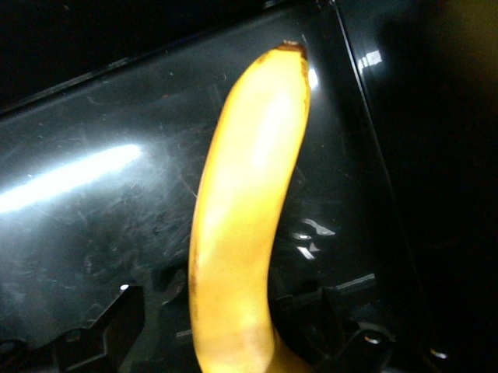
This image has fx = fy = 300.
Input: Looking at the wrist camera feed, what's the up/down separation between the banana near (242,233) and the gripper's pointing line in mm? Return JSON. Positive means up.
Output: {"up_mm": 49}
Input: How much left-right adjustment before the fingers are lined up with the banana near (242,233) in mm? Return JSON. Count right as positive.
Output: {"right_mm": 7}
